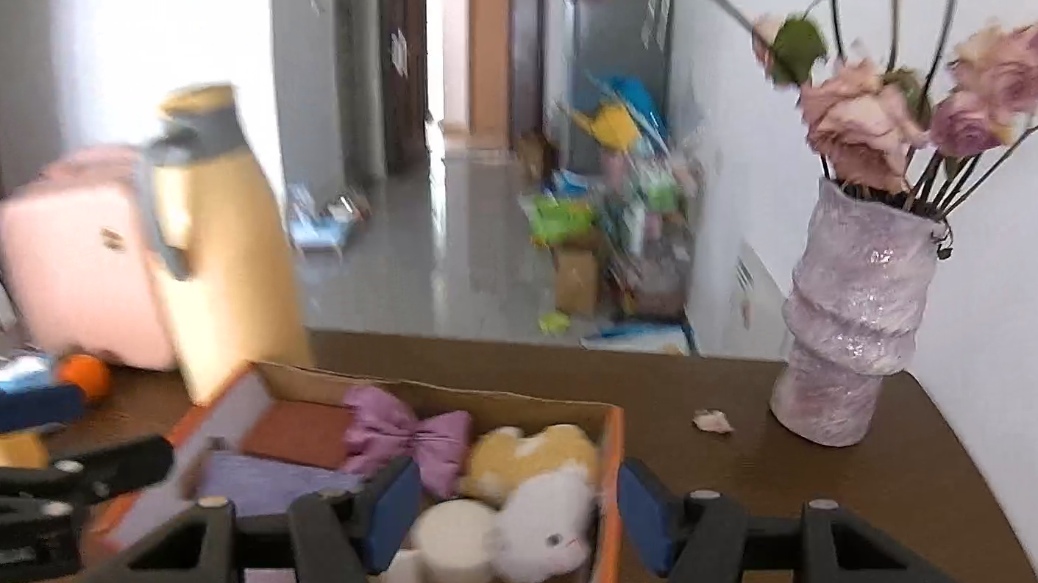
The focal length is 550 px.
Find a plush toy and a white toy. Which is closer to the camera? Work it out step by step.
Plush toy: pixel (504, 460), depth ≈ 37.7 cm
White toy: pixel (537, 540), depth ≈ 31.1 cm
Comparison: 31.1 < 37.7
Closer: white toy
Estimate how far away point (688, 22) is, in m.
2.022
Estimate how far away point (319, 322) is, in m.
2.201
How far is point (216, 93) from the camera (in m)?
0.370
